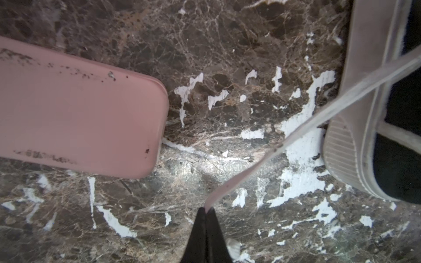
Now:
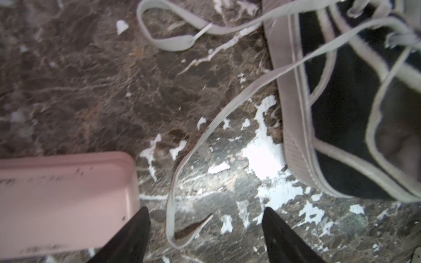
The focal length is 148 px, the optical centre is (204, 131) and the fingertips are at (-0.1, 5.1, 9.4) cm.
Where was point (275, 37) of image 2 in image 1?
[364, 2]
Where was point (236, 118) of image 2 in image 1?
[288, 84]
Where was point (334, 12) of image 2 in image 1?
out of view
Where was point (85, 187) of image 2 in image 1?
[114, 97]
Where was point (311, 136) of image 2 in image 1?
[378, 119]
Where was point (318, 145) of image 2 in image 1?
[387, 130]
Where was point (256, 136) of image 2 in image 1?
[301, 112]
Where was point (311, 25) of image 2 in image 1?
out of view
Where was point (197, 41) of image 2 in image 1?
out of view
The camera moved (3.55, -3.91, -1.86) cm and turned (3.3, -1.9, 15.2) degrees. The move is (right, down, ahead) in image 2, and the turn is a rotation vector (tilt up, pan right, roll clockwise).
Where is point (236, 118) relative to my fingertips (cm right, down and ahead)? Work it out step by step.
In image 1: (288, 84)
Lens distortion: small
Corrected for the turn = (288, 84) rotated by (-3.3, 1.9, -15.2) degrees = (278, 72)
Parallax in y = 72 − 118 = -46 px
Pixels from centre = 72 − 131 = -59 px
Depth = (focal length × move down − pixels from centre × move ahead) ÷ parallax = (148 × (-3.91) − (-59) × (-1.86)) ÷ (-46) = (-578.68 − 109.74) ÷ (-46) = -688.42 ÷ (-46) = 15.0 cm
Right of the camera = (x − centre x) × depth ÷ focal length = (236 − 204) × 15.0 ÷ 148 = 3.2 cm
Down from the camera = (y − centre y) × depth ÷ focal length = (118 − 131) × 15.0 ÷ 148 = -1.3 cm
From the fingertips = (right, down, depth) − fingertips = (3.2, -1.3, 15.0) − (-0.1, 5.1, 9.4) = (3.3, -6.4, 5.6) cm
Would closing now pinch that exact spot? no
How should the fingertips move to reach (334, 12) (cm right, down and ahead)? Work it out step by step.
In image 1: out of view, so can't triangulate
Depth by eye ≈ 10.0 cm
Right of the camera ≈ 8.9 cm
Down from the camera ≈ -7.6 cm
From the fingertips = (right, down, depth) − fingertips = (8.9, -7.6, 10.0) − (-0.1, 5.1, 9.4) = (9.0, -12.7, 0.6) cm
Would closing now pinch that exact spot? no
